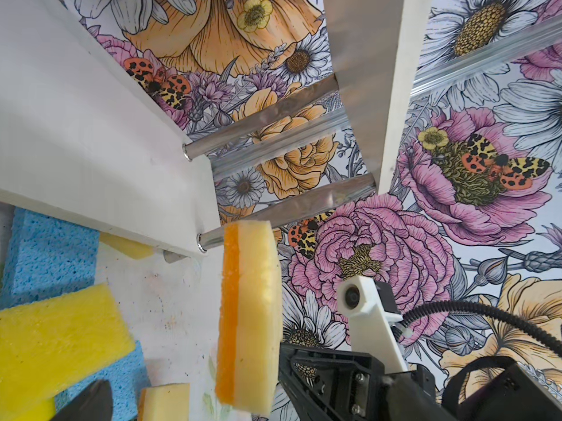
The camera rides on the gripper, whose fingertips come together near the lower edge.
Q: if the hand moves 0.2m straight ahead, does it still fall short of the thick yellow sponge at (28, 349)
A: nope
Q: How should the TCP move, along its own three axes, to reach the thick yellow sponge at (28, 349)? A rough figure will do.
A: It's 16cm left, 8cm down and 9cm forward.
